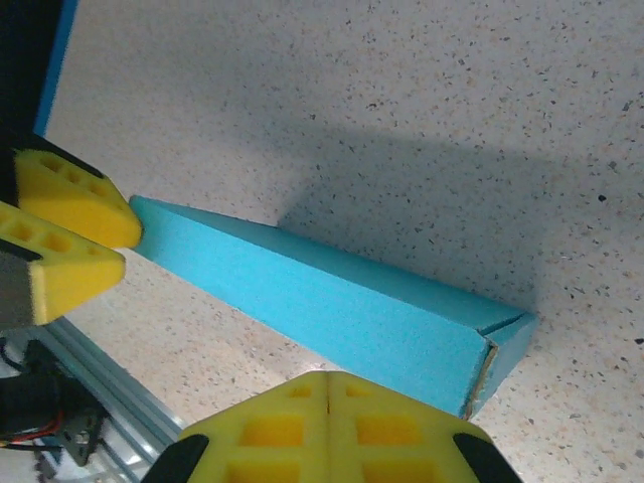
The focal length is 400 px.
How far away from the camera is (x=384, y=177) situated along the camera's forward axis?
0.279 metres

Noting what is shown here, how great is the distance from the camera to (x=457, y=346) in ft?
0.388

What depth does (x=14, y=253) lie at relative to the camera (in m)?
0.145

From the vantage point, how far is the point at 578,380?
205mm

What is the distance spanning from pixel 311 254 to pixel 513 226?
4.84 inches

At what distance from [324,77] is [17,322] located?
26.2 cm

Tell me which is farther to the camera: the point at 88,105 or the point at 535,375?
the point at 88,105

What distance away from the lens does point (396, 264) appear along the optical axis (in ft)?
0.875

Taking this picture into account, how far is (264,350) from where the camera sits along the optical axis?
1.051ft

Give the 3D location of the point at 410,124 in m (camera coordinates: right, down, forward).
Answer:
(0.060, -0.084, 0.272)

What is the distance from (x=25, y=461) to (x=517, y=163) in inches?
26.86

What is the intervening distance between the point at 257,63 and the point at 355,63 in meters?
0.108

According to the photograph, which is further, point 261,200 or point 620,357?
point 261,200

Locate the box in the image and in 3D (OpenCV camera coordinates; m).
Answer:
(332, 297), at (0.003, 0.019, 0.143)

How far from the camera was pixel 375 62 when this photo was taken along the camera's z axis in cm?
29.3

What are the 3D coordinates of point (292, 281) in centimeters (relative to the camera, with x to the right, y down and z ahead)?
(-1.2, 1.4, 15.3)

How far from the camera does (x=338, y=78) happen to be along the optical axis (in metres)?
0.309

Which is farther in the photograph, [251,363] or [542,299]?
[251,363]
